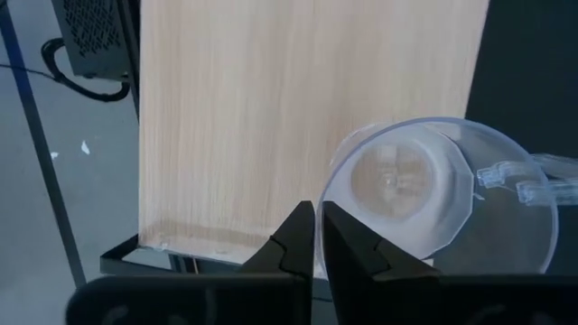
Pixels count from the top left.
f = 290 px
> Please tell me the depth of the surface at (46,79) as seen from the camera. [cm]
128 centimeters.
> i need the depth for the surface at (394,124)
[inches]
6 inches.
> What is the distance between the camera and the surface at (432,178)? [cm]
16 centimeters.
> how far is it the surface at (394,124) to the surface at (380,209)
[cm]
5 centimeters.
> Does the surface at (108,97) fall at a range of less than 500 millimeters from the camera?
No.
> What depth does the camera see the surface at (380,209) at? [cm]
17 centimeters.
